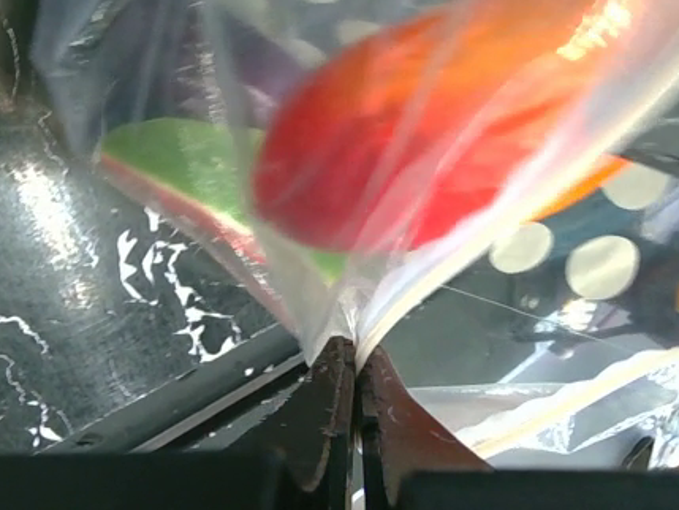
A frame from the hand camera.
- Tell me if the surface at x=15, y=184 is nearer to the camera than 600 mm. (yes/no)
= Yes
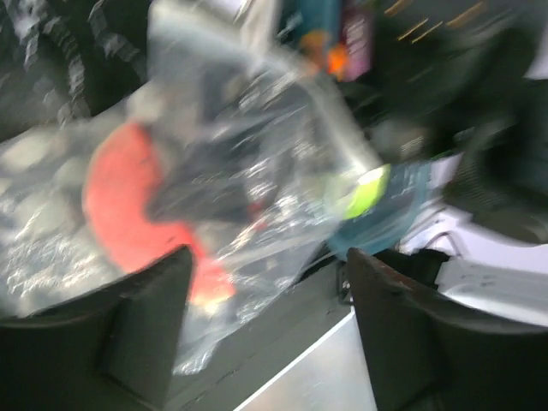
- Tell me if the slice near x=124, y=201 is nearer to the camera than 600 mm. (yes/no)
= Yes
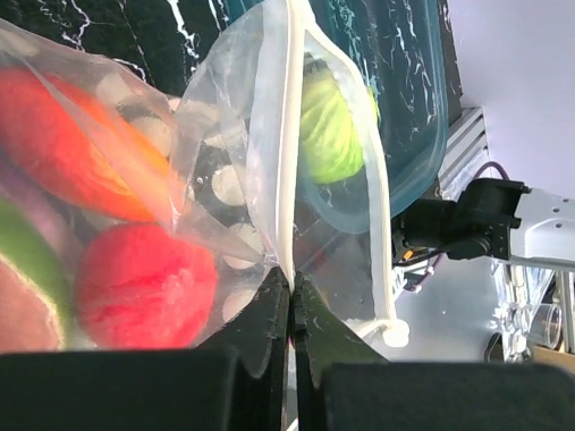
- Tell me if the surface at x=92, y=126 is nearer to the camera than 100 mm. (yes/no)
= No
